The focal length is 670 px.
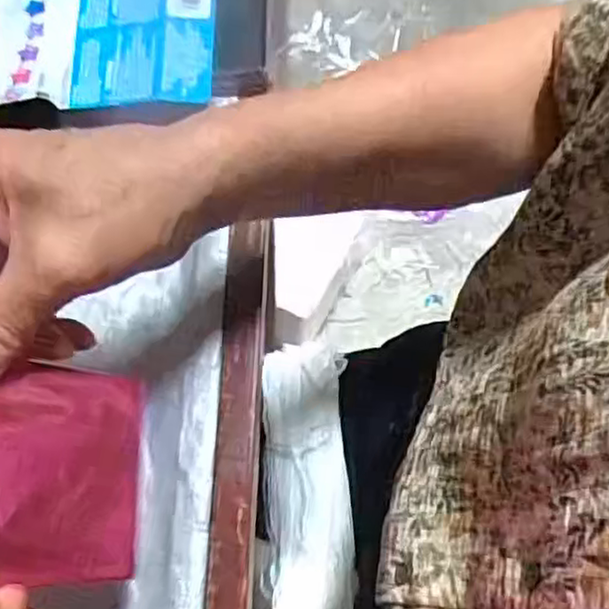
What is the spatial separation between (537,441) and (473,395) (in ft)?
0.219

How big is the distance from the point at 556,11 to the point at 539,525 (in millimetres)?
250

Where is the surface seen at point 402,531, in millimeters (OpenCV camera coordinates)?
(52, 120, 341)

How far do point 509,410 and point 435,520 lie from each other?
2.96 inches

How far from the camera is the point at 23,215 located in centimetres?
24.7

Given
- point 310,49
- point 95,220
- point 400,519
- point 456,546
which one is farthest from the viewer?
point 310,49

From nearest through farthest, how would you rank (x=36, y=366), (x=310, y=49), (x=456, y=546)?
(x=36, y=366) → (x=456, y=546) → (x=310, y=49)

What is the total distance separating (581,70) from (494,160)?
5.3 centimetres

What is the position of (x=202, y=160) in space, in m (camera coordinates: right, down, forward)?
(-0.038, -0.053, 0.266)

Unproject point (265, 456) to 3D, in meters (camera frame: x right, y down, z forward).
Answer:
(-0.031, 0.122, 0.522)

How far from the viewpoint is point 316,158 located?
0.971ft

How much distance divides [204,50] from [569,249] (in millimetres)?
241

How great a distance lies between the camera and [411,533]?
0.336 meters

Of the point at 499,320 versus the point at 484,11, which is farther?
the point at 484,11

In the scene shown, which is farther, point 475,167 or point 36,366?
point 475,167

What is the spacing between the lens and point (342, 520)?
1.639ft

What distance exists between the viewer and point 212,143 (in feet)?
0.888

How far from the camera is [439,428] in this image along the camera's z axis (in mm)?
354

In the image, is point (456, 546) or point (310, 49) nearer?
point (456, 546)

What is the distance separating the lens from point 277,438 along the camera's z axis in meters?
0.513

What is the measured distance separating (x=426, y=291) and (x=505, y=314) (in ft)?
2.560

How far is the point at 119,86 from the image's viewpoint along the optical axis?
41.9cm

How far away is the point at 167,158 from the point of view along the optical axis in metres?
0.261
